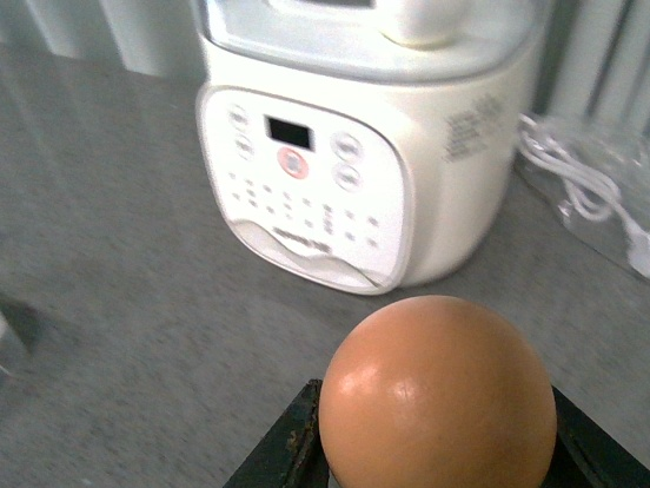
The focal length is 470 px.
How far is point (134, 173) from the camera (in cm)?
47.7
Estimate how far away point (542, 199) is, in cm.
45.2
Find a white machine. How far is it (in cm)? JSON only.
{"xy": [359, 123], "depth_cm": 24.0}
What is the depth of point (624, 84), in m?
0.423
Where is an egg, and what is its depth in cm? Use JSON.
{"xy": [438, 419], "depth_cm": 7.2}
